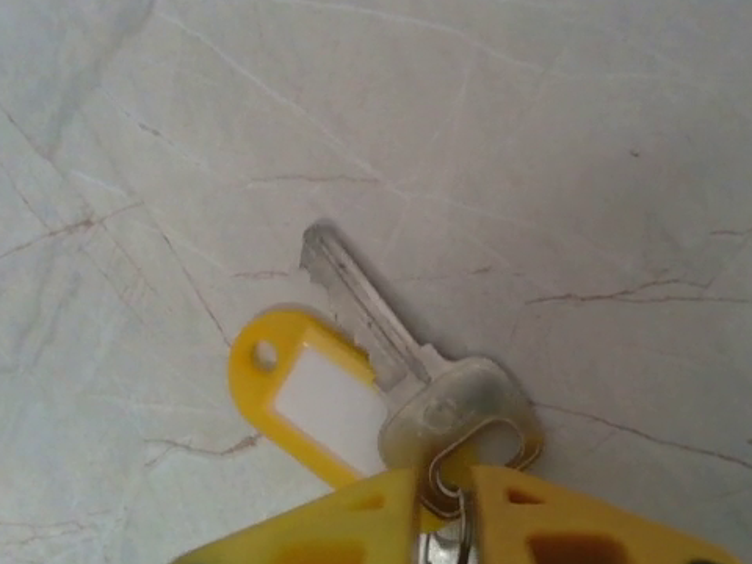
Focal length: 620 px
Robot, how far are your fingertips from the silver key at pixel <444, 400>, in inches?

My estimate: 0.6 inches.

